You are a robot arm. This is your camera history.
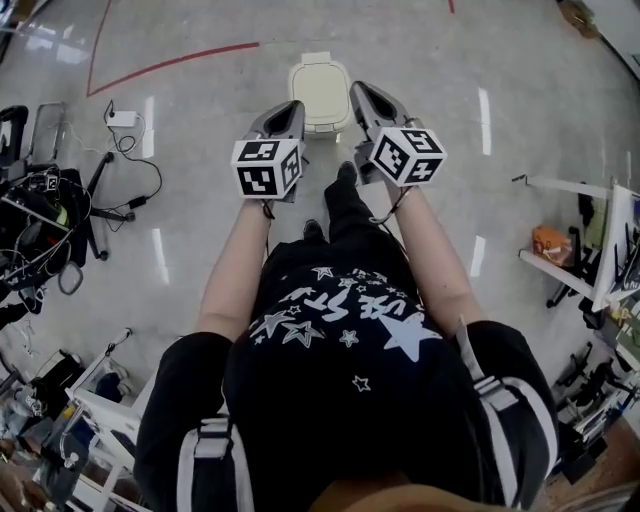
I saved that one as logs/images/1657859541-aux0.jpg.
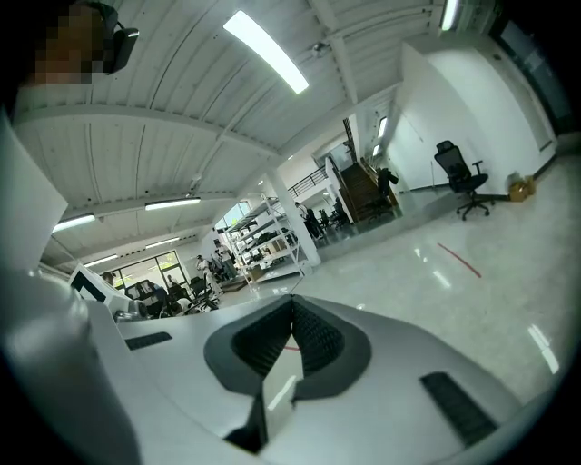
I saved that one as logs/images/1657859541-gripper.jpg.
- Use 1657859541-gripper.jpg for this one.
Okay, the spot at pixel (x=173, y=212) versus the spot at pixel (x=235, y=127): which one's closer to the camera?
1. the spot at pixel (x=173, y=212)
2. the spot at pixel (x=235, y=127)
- 2
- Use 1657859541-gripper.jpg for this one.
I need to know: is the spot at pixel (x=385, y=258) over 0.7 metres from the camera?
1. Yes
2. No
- 1
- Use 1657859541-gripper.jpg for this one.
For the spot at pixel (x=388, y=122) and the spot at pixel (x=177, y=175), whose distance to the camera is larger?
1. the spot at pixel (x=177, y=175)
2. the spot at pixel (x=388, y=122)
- 2
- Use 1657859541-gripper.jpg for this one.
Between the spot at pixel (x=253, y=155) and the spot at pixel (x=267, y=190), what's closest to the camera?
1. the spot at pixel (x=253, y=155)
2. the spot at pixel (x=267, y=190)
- 1
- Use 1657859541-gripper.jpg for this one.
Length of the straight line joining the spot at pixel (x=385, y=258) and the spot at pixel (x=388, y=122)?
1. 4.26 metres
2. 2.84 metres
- 1
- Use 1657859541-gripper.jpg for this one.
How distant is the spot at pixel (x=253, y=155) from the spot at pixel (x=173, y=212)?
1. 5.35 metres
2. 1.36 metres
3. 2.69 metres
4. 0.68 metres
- 3
